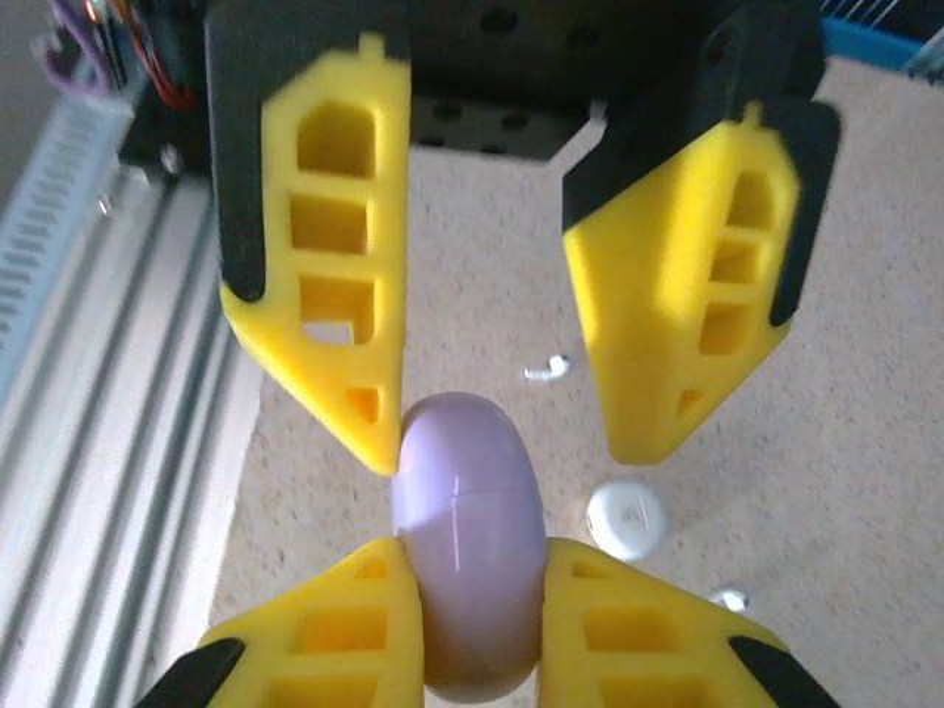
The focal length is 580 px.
Give the depth of the small round white puck at column 624, row 509 relative to the camera. Answer: 354 millimeters
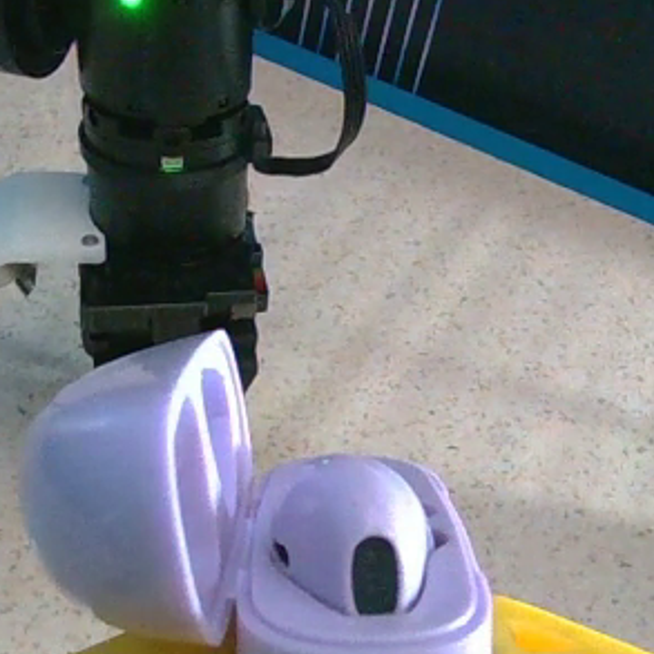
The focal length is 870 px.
Give the depth of the seated earbud at column 347, row 525 relative to the camera. Answer: 64 millimeters
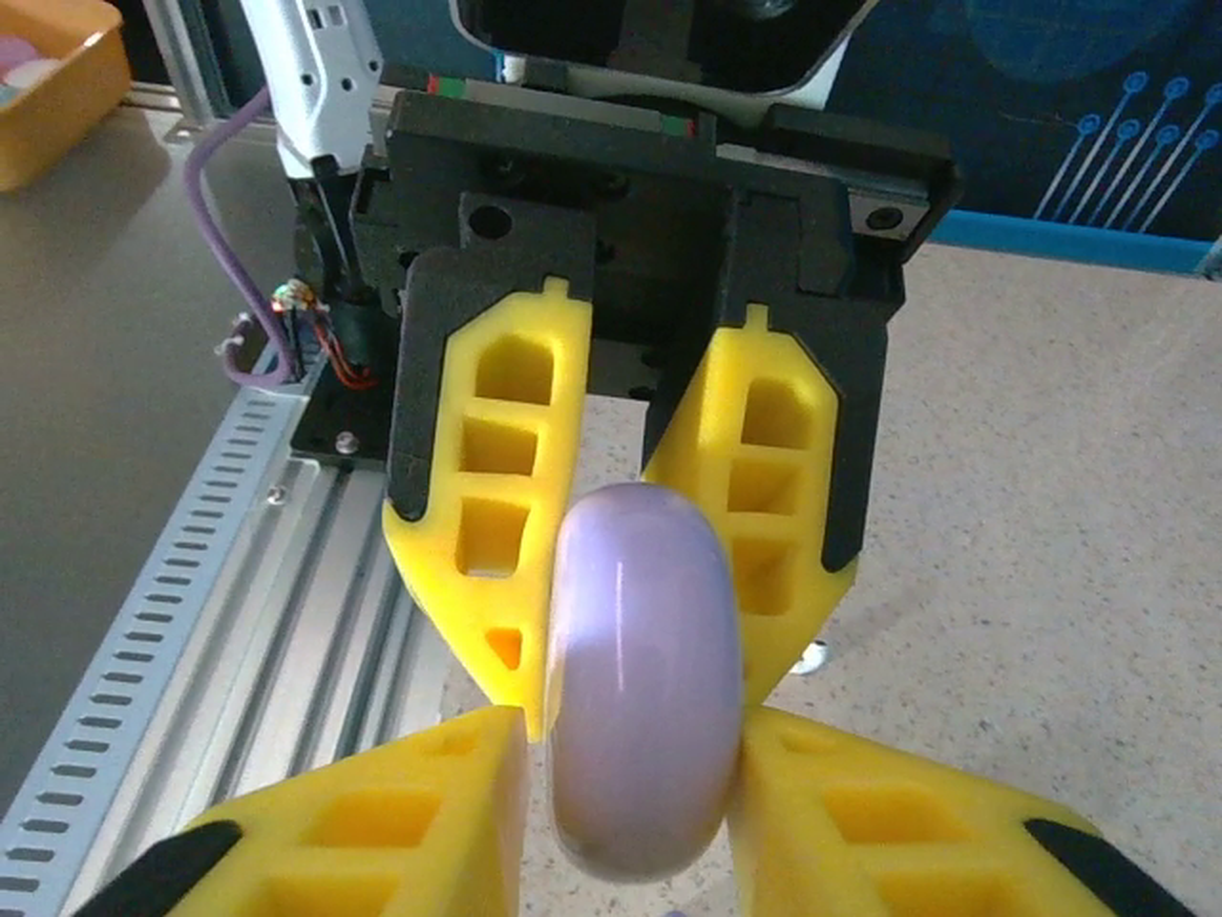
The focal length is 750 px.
Give the depth of the lavender round disc at column 642, row 654 relative to the camera. Answer: 78 millimeters
